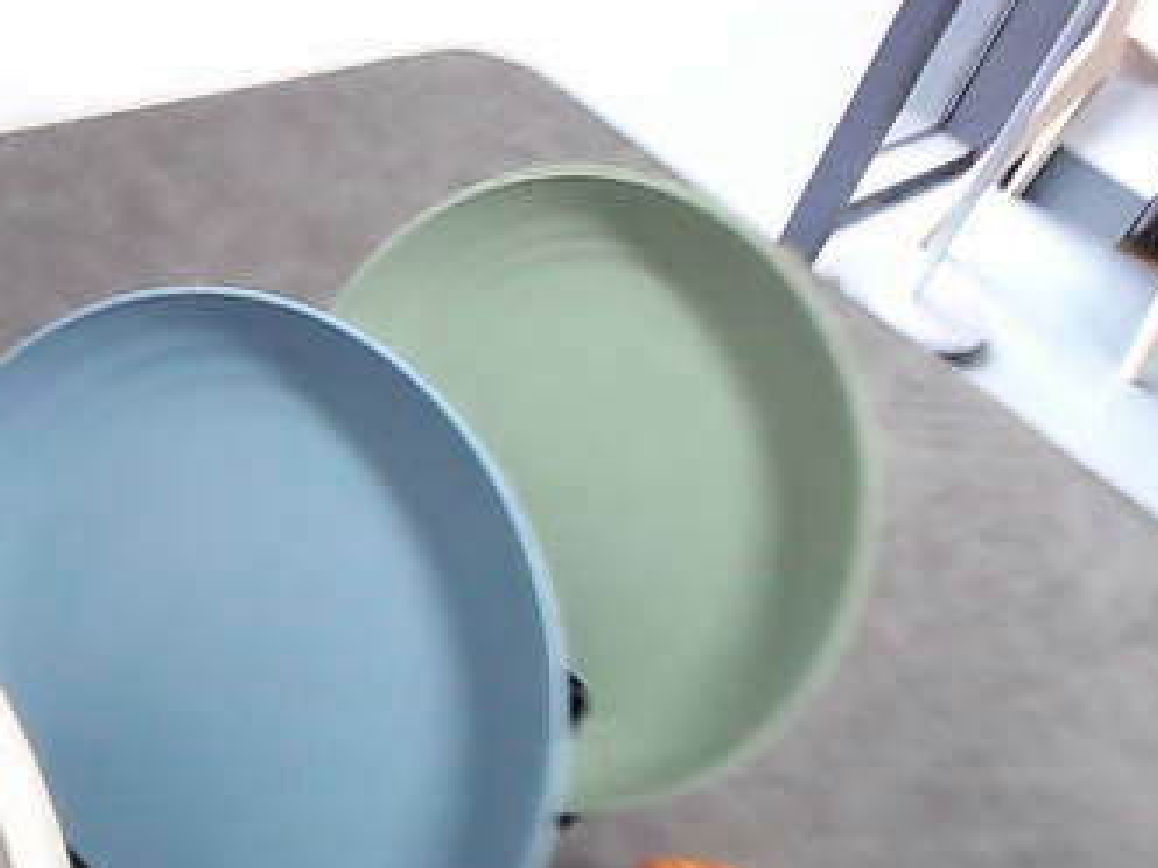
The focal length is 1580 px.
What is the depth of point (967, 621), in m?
0.706
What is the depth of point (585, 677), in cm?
50.7
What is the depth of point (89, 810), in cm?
41.8
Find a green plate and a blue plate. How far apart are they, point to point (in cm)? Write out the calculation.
Green plate: at (645, 365), depth ~ 49.5 cm
Blue plate: at (246, 582), depth ~ 40.5 cm
Offset across the image ~ 13.5 cm
Depth offset = 49.5 - 40.5 = 9.0 cm
Distance = sqrt(offset across the image**2 + depth offset**2) = sqrt(13.5**2 + 9.0**2) = 16.2 cm
